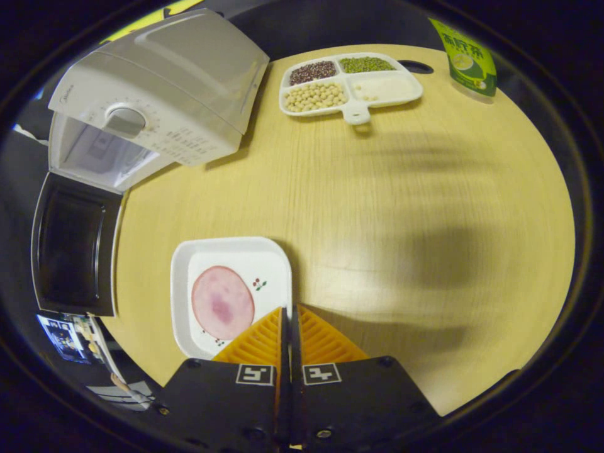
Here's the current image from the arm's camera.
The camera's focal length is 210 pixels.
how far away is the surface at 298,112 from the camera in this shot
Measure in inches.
7.5
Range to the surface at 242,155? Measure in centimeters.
22.9
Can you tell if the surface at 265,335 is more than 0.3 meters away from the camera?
no
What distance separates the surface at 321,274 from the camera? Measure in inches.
6.3
